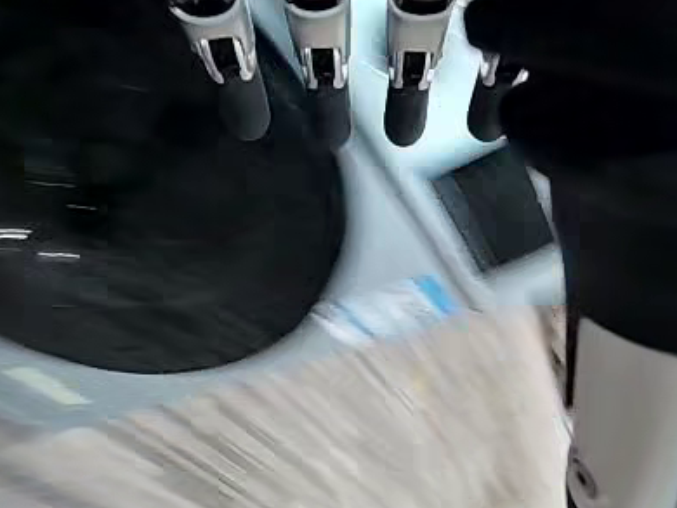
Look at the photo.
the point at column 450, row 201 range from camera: 0.45 m
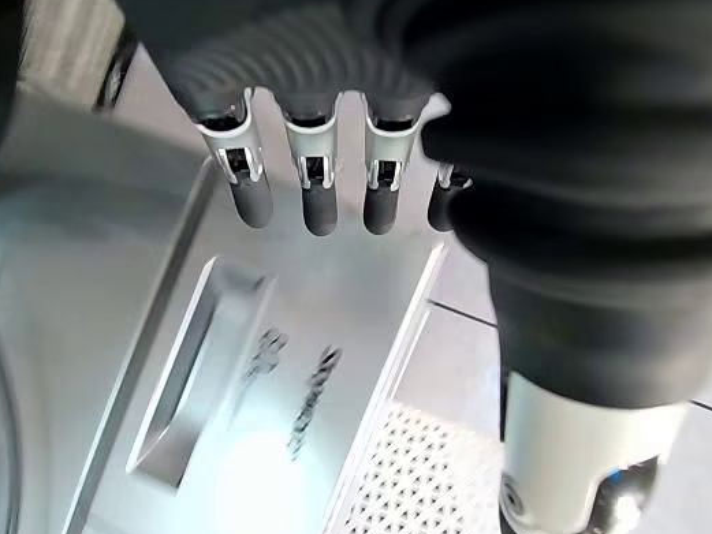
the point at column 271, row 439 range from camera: 0.23 m
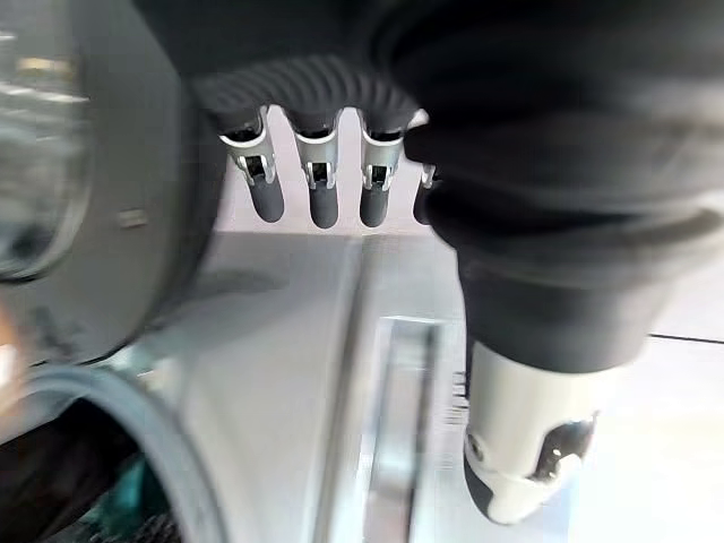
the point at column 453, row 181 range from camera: 0.06 m
